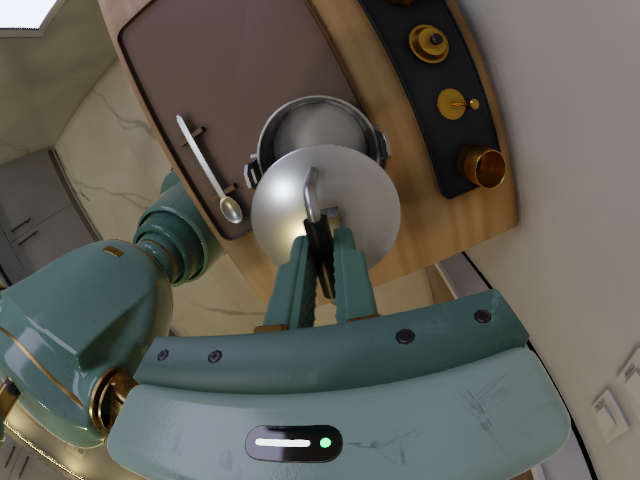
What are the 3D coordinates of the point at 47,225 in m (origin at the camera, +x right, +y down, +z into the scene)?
(-1.699, -0.090, 0.949)

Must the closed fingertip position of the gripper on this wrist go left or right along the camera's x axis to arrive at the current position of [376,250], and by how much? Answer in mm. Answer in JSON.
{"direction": "right", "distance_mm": 40}

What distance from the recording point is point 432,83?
1.000 feet

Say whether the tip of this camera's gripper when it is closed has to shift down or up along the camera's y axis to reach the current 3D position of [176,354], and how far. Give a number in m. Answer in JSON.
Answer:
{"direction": "down", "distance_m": 0.031}

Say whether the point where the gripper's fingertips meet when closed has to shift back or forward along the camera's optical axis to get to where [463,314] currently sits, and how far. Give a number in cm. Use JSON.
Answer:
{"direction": "back", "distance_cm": 9.7}

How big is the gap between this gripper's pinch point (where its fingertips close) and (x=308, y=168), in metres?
0.053

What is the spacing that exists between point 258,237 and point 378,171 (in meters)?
0.100

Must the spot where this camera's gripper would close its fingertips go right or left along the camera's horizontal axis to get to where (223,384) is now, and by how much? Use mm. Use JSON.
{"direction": "left", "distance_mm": 27}

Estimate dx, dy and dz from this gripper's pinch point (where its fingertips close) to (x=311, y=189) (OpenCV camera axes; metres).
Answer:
(-0.007, -0.028, -0.027)

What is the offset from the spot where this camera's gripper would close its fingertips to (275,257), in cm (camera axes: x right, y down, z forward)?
(-3.8, 1.0, 4.6)

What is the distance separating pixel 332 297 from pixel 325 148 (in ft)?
0.306

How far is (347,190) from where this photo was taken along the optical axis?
17.2cm

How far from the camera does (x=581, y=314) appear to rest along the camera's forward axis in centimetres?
24.8

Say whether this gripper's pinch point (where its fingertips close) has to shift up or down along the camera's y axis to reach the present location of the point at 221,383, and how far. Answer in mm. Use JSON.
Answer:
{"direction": "down", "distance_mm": 32}

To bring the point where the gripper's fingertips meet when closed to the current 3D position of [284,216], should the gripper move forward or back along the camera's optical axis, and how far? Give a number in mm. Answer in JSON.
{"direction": "forward", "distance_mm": 30}

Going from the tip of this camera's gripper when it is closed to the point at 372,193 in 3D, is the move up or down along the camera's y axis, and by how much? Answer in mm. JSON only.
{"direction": "up", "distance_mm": 35}

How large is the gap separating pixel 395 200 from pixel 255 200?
99mm

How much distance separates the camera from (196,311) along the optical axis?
5.463 ft

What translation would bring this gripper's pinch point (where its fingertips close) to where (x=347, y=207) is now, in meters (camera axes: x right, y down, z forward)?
(0.016, -0.026, 0.025)

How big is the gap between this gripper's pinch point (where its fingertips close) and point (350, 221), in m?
0.039
